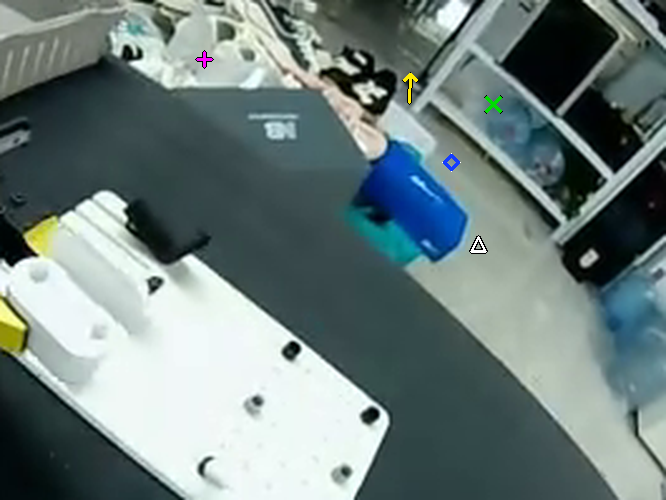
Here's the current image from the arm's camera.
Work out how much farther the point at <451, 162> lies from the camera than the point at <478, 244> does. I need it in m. 0.46
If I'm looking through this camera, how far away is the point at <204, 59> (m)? 1.00
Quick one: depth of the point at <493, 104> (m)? 3.10
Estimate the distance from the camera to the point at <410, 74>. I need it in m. 3.53
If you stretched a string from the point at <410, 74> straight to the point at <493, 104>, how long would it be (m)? 0.69
